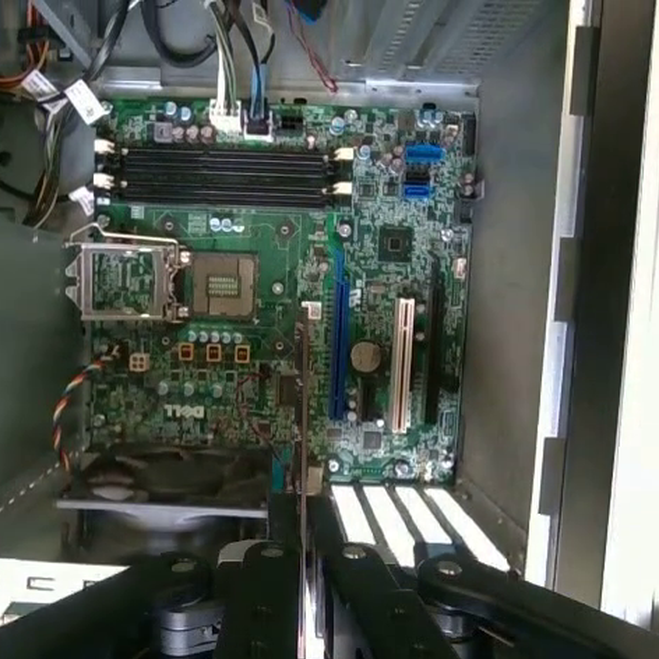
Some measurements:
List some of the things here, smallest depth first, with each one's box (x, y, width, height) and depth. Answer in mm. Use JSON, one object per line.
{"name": "black cooling fan", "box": [57, 445, 214, 118], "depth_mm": 231}
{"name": "green motherboard", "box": [88, 99, 388, 384], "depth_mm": 352}
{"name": "metal CPU socket bracket", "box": [66, 223, 127, 100], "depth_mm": 354}

